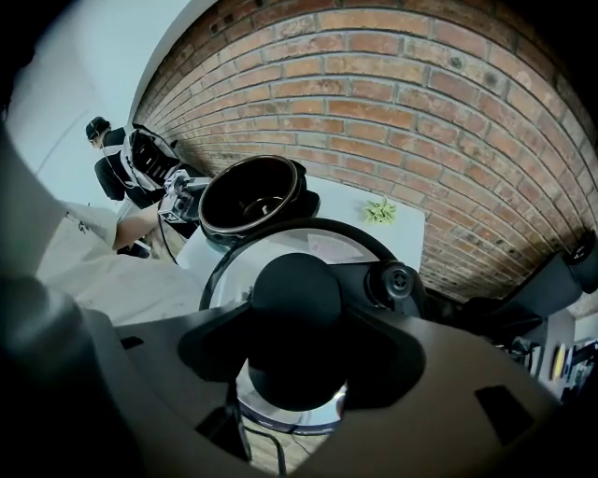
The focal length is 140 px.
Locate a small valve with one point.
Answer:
(401, 279)

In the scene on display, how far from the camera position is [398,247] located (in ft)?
1.19

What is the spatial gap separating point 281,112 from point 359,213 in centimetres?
42.3

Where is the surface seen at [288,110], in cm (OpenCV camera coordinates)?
(-3.7, -39.8, 36.2)

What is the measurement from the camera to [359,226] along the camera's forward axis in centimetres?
41.5

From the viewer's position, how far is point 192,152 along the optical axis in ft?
2.87

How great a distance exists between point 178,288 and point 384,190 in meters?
0.80

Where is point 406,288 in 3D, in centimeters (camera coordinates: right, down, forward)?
(9.2, 4.5, 10.1)

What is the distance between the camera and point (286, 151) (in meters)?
0.52

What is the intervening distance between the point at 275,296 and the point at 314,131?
48.2 cm

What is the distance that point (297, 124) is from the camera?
0.39m

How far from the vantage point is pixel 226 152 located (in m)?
0.70

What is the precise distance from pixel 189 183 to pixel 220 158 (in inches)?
25.00

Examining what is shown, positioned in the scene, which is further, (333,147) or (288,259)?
(333,147)

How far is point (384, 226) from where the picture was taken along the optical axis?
1.316 ft

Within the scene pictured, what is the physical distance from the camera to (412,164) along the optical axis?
0.32m

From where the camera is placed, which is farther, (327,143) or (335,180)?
(335,180)

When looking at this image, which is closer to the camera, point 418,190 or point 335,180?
point 418,190
